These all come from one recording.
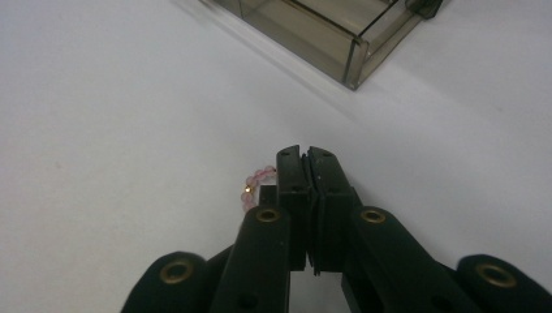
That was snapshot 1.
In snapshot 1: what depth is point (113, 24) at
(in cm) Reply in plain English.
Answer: Maybe 16.8 centimetres.
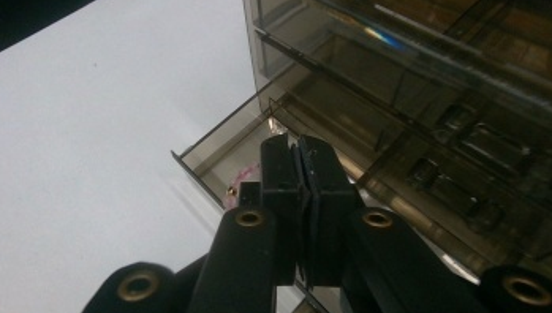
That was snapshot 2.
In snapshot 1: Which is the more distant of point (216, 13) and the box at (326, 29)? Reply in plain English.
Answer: That's point (216, 13).
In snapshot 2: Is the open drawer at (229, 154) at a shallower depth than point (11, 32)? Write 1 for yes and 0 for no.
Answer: 1
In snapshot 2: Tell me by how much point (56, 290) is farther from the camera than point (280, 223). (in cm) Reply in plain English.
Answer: Looks like 9.7 centimetres.
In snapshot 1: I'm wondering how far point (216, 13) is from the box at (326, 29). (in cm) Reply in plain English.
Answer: Estimated: 8.1 centimetres.
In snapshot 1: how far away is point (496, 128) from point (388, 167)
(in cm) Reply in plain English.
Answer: ~5.6 centimetres
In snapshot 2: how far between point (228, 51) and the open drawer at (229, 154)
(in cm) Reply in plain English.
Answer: It comes to 9.5 centimetres.
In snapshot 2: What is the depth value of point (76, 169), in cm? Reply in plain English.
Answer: Maybe 21.4 centimetres.
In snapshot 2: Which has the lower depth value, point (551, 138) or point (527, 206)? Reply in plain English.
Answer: Closer: point (551, 138)
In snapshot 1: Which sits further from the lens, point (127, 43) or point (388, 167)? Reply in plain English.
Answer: Probably point (127, 43).
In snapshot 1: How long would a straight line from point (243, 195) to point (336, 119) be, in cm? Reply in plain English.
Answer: ~5.6 centimetres
